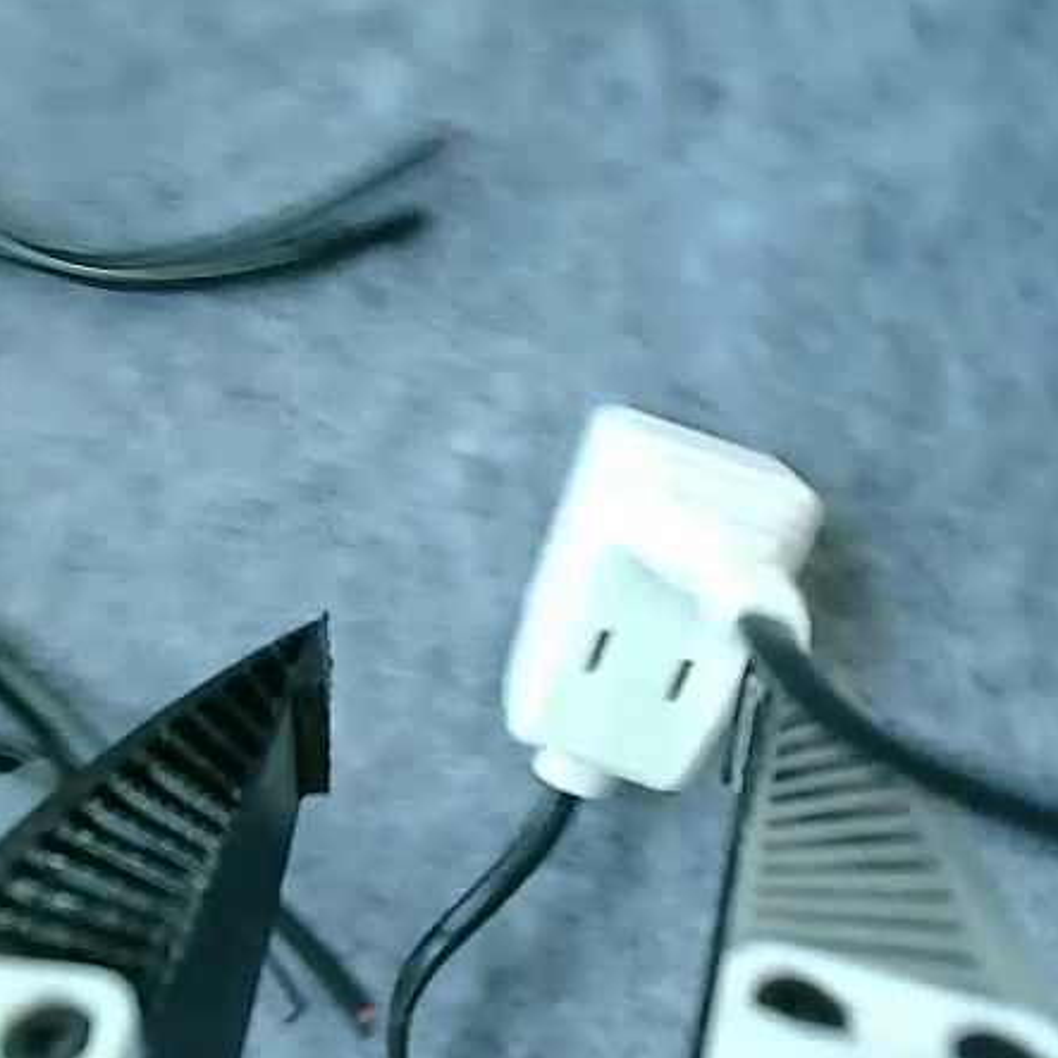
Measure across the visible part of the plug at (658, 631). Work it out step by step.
True size ~ 5.6 cm
Edge pixels: (602, 794), (725, 442)
Apparent size = sqrt((725 - 602)**2 + (794 - 442)**2) = 373 px
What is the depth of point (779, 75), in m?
0.146
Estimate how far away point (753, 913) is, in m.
0.082
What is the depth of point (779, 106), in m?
0.147
